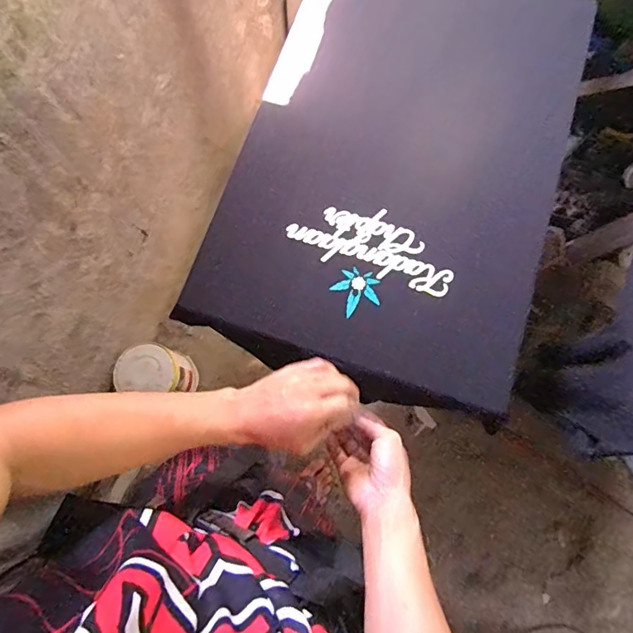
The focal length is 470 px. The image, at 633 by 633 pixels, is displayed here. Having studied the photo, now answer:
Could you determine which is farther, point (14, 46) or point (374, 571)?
point (14, 46)

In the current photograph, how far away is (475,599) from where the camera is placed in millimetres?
1330

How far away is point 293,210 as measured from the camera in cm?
61.3

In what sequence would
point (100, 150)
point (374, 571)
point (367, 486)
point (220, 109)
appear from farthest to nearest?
point (220, 109), point (100, 150), point (367, 486), point (374, 571)

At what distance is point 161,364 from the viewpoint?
1.267 meters

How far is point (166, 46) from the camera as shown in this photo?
1042mm

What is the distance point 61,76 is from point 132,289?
1.993 feet

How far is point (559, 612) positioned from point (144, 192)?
59.75 inches

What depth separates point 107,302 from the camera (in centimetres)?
115.5

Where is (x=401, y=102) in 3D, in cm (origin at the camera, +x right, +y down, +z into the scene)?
(12.2, -30.7, 66.8)

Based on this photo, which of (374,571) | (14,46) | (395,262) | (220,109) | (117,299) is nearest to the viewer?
(374,571)

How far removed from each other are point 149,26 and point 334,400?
90.7 cm

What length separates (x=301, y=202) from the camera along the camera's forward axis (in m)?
0.615

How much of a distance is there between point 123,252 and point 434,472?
105.9 centimetres

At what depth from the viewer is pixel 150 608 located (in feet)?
0.966

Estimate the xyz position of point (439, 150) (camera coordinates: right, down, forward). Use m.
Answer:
(0.168, -0.230, 0.647)

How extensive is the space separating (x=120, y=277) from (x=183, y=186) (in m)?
0.357

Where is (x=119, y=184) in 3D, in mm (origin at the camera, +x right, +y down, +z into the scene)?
(-439, -297, 1032)

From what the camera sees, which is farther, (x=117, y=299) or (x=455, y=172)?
(x=117, y=299)

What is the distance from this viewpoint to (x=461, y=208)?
625 mm

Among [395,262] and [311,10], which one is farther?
[311,10]

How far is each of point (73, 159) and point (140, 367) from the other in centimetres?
56.5

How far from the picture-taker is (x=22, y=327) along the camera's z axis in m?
0.872
